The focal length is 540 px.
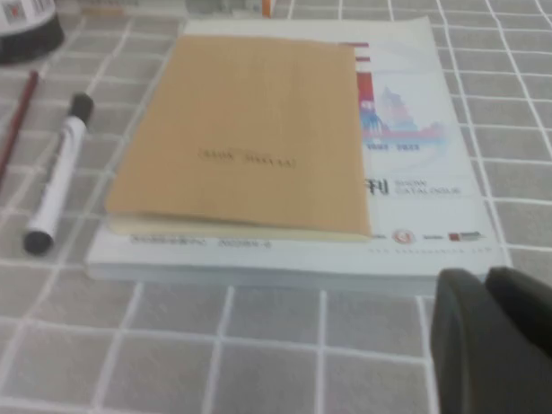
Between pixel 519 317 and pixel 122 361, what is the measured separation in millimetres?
232

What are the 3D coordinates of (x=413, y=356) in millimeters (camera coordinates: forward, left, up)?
(261, -66, -72)

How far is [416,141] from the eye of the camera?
0.38m

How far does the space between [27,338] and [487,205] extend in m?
0.28

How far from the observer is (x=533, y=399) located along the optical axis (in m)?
0.07

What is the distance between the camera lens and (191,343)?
0.29 metres

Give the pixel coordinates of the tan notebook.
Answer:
(249, 134)

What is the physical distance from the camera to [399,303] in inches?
11.09

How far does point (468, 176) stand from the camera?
0.34 metres

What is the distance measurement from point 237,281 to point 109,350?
0.08 metres

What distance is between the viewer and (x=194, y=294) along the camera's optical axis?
30.9 cm

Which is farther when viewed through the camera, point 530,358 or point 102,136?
point 102,136

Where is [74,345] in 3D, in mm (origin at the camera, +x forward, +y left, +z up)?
(298, 111, -76)

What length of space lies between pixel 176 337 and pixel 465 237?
0.551 feet

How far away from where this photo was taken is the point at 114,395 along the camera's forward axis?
0.27m

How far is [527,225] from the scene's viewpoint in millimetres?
319

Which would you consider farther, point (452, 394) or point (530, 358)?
point (452, 394)

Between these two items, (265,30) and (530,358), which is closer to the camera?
(530,358)
